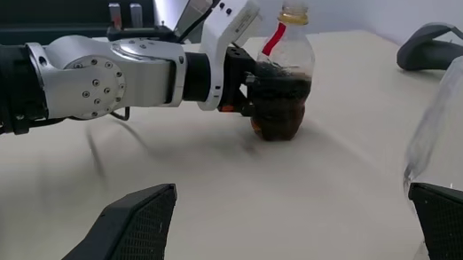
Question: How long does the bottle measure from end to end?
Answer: 0.151 m, roughly.

